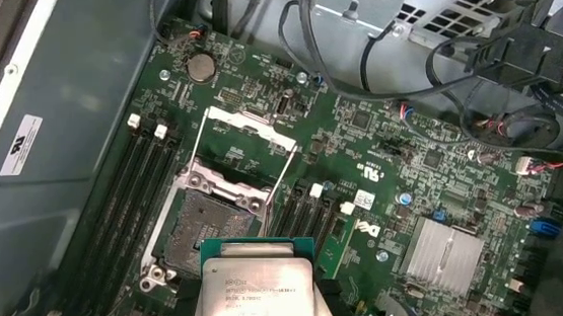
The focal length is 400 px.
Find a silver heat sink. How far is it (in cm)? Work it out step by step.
Location: (441, 255)
Opposite edges: (410, 245), (475, 269)
Apparent size = √((475 - 410)² + (269 - 245)²) = 69 px
Actual size ≈ 4.6 cm
Depth = focal length × actual size / apparent size = 400 × 4.6 / 69 = 26.7 cm
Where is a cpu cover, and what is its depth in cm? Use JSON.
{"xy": [251, 147], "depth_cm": 29.4}
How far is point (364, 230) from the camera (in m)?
0.288
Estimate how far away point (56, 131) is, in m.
0.214
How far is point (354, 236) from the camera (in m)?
0.288
